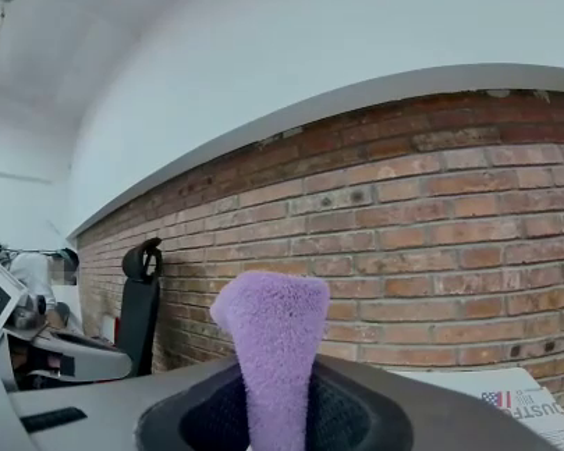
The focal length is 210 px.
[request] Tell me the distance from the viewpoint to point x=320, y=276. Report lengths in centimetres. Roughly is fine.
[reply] Around 56 centimetres.
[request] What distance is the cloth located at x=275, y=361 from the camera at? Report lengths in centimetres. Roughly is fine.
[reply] Around 7 centimetres.
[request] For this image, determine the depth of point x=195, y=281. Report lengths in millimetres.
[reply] Around 791 millimetres.
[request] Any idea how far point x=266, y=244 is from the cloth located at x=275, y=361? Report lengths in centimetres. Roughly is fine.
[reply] Around 58 centimetres.
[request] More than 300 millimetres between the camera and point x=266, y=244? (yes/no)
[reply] Yes.
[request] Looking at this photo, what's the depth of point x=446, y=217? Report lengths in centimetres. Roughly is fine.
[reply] Around 43 centimetres.
